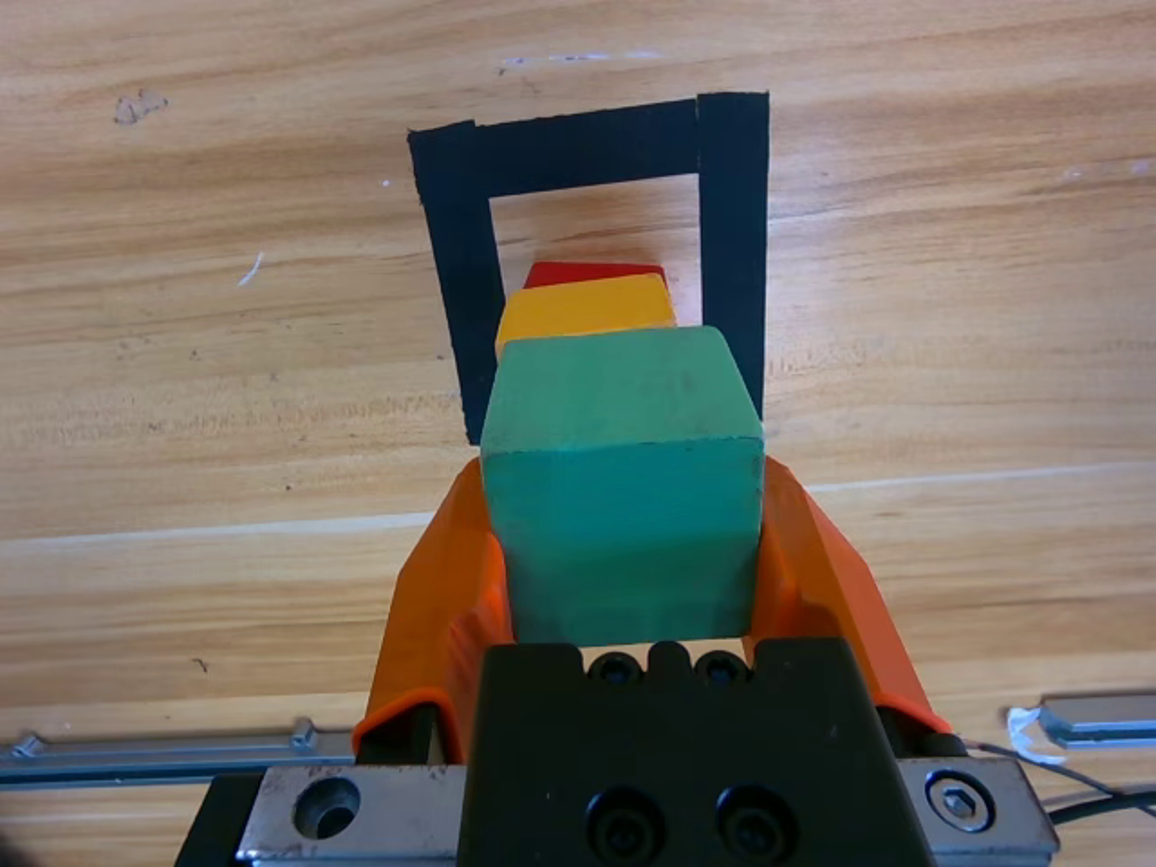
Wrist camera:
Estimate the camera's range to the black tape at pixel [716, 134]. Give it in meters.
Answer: 0.201 m
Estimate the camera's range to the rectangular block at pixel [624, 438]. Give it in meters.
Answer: 0.105 m
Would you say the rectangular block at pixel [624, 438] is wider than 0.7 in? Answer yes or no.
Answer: Yes
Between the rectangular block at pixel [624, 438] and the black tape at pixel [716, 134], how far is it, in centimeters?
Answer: 13.3 cm
